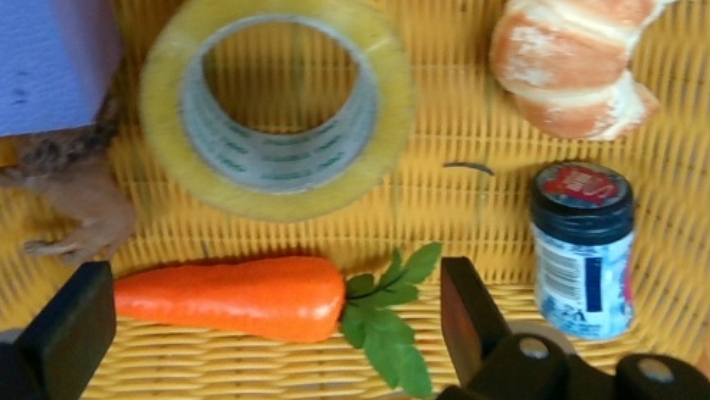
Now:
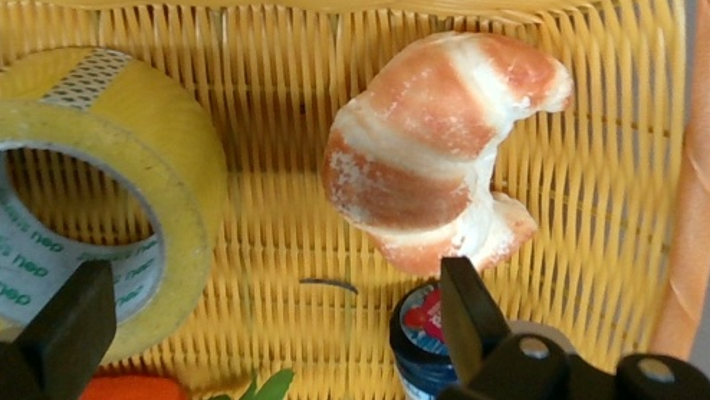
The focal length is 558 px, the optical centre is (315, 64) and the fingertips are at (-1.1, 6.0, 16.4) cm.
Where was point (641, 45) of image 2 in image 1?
out of view
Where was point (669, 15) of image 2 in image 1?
out of view
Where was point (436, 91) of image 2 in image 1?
out of view
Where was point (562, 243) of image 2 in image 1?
[680, 118]
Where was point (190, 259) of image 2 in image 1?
[398, 118]
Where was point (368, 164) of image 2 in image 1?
[553, 33]
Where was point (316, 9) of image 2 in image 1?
out of view
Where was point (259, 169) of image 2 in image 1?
[421, 62]
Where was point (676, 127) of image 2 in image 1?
out of view
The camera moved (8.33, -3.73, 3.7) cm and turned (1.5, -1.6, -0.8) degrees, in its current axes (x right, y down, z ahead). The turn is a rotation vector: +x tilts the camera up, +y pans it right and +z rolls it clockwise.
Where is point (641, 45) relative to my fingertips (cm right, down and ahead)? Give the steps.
Match in image 1: out of view, so can't triangulate
Estimated depth: about 17.2 cm
Right of the camera: about 10.2 cm
Down from the camera: about -0.6 cm
Offset = (right, down, depth) - fingertips = (10.2, -0.6, 17.2) - (-1.1, 6.0, 16.4) = (11.3, -6.6, 0.8) cm
Between the fingers? no
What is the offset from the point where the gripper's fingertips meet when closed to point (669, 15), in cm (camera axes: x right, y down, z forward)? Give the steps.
Match in image 1: out of view, so can't triangulate
Estimated depth: about 16.3 cm
Right of the camera: about 10.5 cm
Down from the camera: about -1.4 cm
Offset = (right, down, depth) - fingertips = (10.5, -1.4, 16.3) - (-1.1, 6.0, 16.4) = (11.6, -7.4, -0.1) cm
Between the fingers? no
